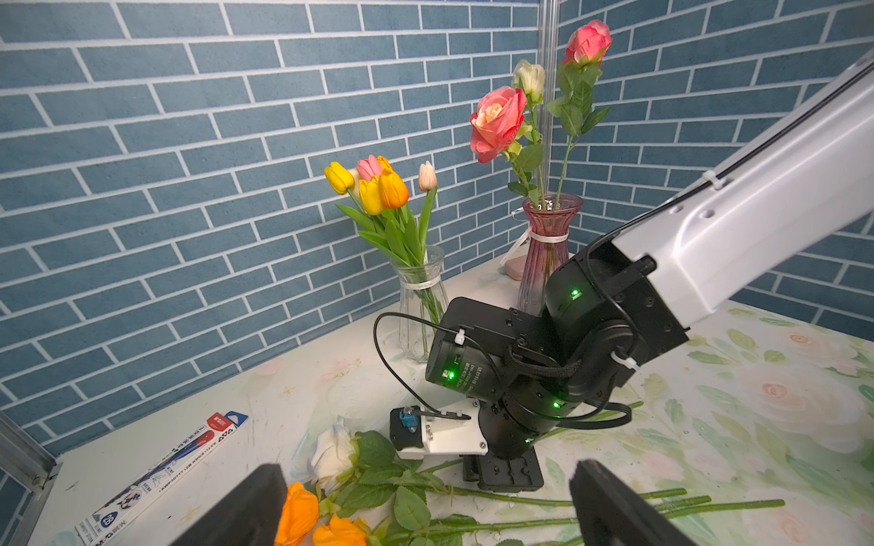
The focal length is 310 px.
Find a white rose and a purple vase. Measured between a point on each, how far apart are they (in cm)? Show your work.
White rose: pixel (329, 461), depth ~ 34.5 cm
Purple vase: pixel (551, 222), depth ~ 51.7 cm
Offset across the image ~ 43.1 cm
Depth offset = 51.7 - 34.5 = 17.2 cm
Straight-line distance = sqrt(offset across the image**2 + depth offset**2) = sqrt(43.1**2 + 17.2**2) = 46.4 cm
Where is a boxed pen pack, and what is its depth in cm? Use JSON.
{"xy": [110, 518], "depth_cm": 37.8}
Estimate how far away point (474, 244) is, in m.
0.879
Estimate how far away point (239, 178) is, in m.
0.515
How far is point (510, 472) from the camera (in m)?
0.287
